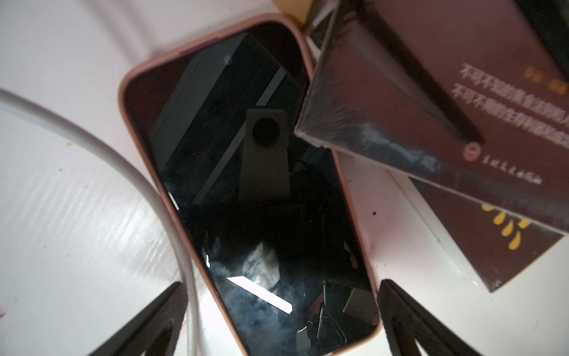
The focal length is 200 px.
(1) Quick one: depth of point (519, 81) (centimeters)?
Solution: 6.6
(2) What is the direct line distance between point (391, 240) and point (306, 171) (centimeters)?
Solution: 6.1
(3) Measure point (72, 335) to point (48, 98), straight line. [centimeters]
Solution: 10.8
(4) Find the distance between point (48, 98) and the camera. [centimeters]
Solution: 8.2
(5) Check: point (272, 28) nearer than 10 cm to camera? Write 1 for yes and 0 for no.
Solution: 1
